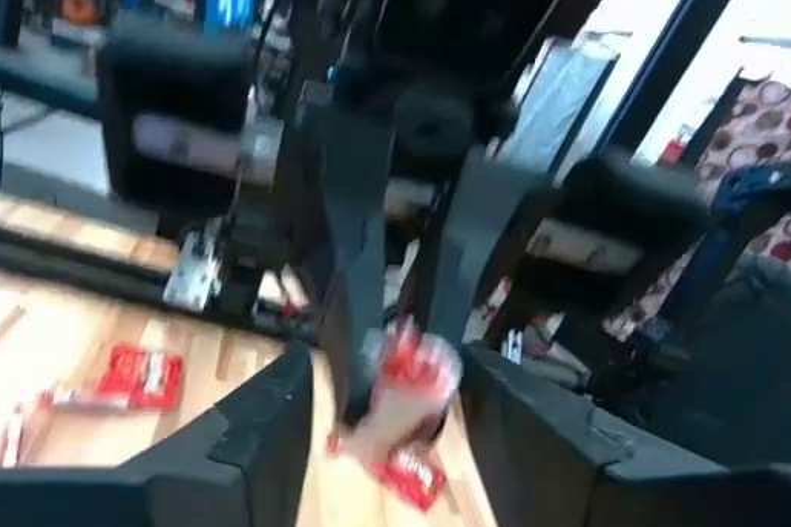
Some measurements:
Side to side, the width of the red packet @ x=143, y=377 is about 6.9 centimeters.
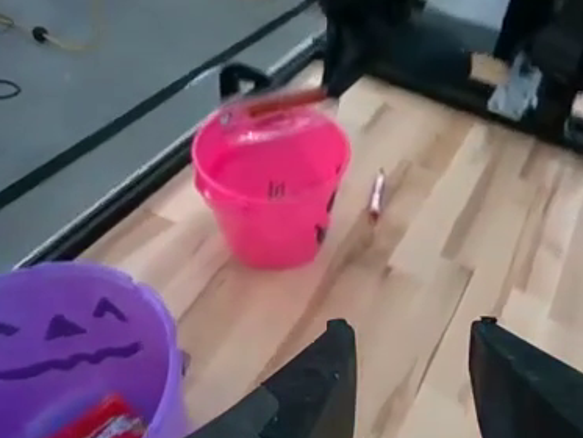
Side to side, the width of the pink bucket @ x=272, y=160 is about 12.3 centimeters.
